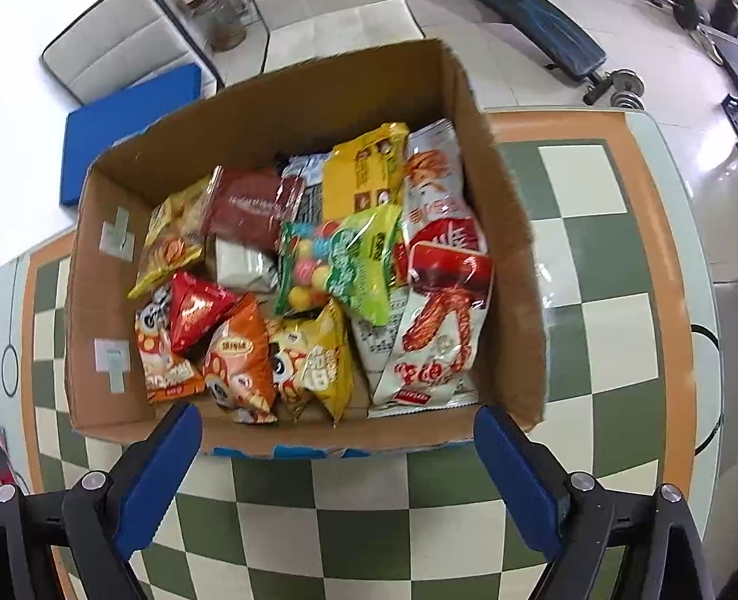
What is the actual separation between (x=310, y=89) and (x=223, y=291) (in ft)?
0.618

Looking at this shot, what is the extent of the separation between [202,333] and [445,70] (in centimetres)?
29.9

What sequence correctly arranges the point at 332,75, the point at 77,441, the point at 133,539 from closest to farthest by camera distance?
the point at 133,539
the point at 332,75
the point at 77,441

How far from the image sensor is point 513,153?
310 millimetres

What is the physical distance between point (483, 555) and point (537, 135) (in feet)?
1.339

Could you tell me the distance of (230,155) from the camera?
1.010ft

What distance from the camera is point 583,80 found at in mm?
1072

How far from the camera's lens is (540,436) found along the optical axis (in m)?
0.266

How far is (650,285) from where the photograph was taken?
26.6 cm

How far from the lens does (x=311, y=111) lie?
0.272 m

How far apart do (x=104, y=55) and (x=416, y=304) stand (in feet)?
3.830

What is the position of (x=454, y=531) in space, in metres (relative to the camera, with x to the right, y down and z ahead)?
(0.079, 0.204, 0.262)

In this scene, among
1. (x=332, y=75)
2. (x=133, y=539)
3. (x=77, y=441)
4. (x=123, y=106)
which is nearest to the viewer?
(x=133, y=539)

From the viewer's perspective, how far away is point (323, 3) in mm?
845

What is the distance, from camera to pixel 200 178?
0.330 metres

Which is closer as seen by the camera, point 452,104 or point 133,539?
point 133,539

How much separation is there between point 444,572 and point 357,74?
435mm

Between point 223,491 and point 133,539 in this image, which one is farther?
point 223,491

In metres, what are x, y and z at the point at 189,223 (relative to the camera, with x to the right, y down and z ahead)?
(-0.175, -0.076, 0.312)

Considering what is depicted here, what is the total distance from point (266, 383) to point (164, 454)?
0.185 m

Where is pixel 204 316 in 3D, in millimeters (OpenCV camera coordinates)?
(-142, 14, 285)

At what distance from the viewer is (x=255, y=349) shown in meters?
0.269

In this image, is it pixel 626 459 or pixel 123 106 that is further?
pixel 123 106
